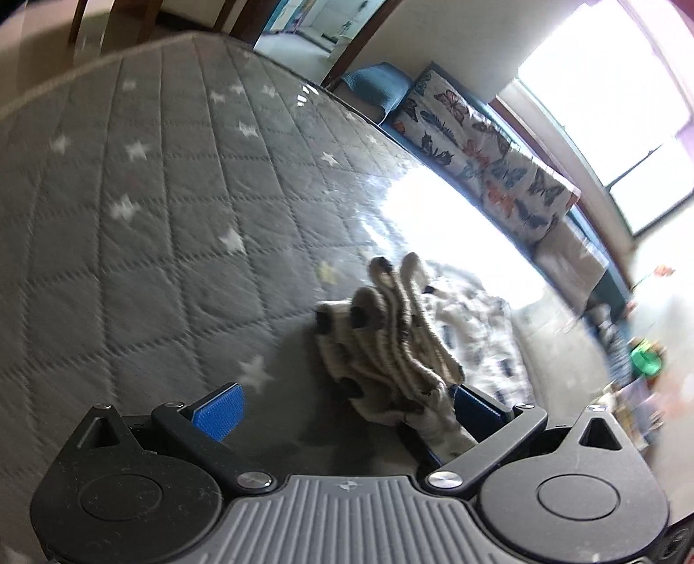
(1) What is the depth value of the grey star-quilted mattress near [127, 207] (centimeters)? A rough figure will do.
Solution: 20
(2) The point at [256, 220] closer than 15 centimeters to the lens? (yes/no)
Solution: no
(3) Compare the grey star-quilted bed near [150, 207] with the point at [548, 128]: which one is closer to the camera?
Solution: grey star-quilted bed near [150, 207]
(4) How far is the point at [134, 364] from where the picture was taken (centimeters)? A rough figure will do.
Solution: 15
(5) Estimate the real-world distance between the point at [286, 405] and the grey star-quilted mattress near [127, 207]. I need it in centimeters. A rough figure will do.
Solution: 18
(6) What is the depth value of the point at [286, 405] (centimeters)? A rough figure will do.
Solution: 19
